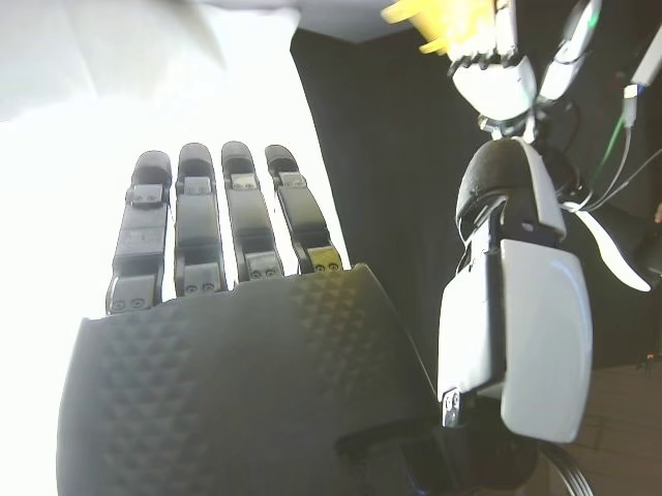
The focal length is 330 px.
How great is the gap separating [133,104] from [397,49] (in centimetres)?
62.5

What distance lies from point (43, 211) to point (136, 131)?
0.470 feet

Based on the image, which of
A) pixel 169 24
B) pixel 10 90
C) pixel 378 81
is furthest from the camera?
pixel 378 81

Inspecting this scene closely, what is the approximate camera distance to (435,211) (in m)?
0.869

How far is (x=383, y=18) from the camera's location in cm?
62.1

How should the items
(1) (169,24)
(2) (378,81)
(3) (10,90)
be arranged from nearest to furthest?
1. (3) (10,90)
2. (1) (169,24)
3. (2) (378,81)

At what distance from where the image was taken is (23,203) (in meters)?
0.327

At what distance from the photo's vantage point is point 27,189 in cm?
32.8

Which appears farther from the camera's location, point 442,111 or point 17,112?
point 442,111

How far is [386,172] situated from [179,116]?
532mm

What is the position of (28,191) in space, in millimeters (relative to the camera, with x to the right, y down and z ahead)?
(-320, -79, 329)

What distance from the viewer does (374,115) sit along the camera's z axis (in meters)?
0.809

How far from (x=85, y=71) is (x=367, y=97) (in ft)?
2.000

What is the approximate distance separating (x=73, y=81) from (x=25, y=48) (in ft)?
0.156

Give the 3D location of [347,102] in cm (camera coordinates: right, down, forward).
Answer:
(3.6, -40.2, 80.5)

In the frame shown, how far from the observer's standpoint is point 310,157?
0.600m

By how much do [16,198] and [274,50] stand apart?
1.353 feet

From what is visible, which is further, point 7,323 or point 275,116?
point 275,116

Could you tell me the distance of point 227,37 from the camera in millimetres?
483

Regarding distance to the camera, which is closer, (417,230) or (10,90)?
(10,90)

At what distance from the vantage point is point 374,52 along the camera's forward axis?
76.9cm

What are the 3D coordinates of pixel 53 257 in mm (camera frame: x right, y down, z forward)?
(-314, -9, 356)

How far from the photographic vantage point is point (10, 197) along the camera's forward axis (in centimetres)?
31.7
